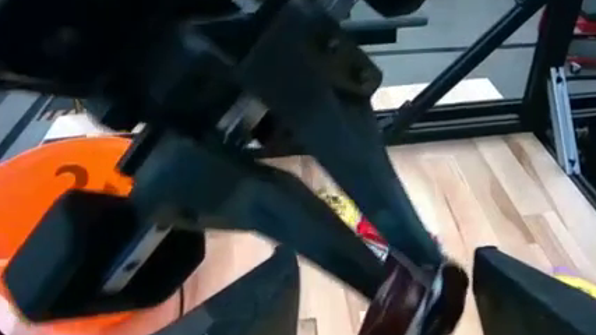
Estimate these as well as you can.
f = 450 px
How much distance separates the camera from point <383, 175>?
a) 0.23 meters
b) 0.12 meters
b)
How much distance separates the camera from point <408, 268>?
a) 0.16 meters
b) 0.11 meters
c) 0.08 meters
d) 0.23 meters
b)
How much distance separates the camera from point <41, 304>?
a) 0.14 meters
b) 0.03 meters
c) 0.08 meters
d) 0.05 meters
a)
